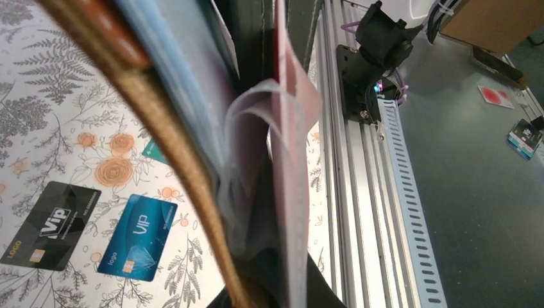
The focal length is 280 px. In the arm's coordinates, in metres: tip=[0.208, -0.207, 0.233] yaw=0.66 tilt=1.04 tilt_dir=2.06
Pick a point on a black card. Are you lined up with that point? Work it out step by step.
Black card: at (40, 248)
Spot straight below the gripper: (216, 307)
Offset right in the picture ≈ -0.174 m
Offset up in the picture ≈ 0.045 m
Picture right, in the arm's axes = (cos(yaw), sin(yaw)) = (cos(0.66), sin(0.66)) = (0.790, 0.613)
Picture up, in the arm's axes = (-sin(yaw), cos(yaw)) = (-0.613, 0.790)
Move = offset right × picture right + offset up × picture up = -0.174 × (0.790, 0.613) + 0.045 × (-0.613, 0.790) = (-0.165, -0.071) m
Target = tip + move = (0.208, -0.207) + (-0.165, -0.071) = (0.043, -0.278) m
Length of the move = √((-0.165)² + (-0.071)²) = 0.180 m
Lined up (within 0.02 m)? 0.180 ≥ 0.02, so no
